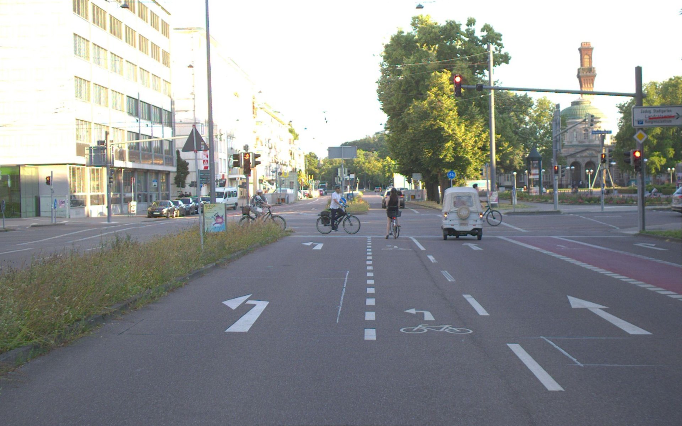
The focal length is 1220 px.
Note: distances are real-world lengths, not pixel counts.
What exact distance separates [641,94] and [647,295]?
2997 cm

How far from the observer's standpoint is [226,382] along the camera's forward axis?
9.96 metres

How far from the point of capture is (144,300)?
15.8 meters

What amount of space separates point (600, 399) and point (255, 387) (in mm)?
2651

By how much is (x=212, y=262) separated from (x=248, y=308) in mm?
7884

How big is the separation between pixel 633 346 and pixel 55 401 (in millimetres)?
6112

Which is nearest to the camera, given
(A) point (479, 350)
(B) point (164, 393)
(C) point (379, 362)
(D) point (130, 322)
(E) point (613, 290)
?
(B) point (164, 393)

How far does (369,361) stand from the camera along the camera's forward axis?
36.3 feet

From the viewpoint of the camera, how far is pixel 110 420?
8.19 m

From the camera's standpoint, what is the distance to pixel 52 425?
26.4 ft

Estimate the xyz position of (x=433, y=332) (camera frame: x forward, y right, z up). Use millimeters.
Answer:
(13365, 1044, -1356)

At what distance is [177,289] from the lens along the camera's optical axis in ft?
61.0

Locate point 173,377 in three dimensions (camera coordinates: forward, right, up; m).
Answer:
(10.15, -1.38, -1.40)

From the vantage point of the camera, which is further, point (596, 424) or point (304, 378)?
point (304, 378)

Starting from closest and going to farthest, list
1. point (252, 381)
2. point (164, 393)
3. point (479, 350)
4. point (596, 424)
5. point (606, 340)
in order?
point (596, 424) → point (164, 393) → point (252, 381) → point (479, 350) → point (606, 340)

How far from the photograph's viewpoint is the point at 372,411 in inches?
342

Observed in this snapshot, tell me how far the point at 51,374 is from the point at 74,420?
222 centimetres

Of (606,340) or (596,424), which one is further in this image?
(606,340)

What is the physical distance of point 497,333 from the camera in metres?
13.5

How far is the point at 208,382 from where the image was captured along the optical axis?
390 inches

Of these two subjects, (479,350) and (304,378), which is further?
(479,350)

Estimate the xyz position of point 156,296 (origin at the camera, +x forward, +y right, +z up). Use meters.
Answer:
(16.54, -2.48, -1.19)

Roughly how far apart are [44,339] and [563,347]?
5.12 meters
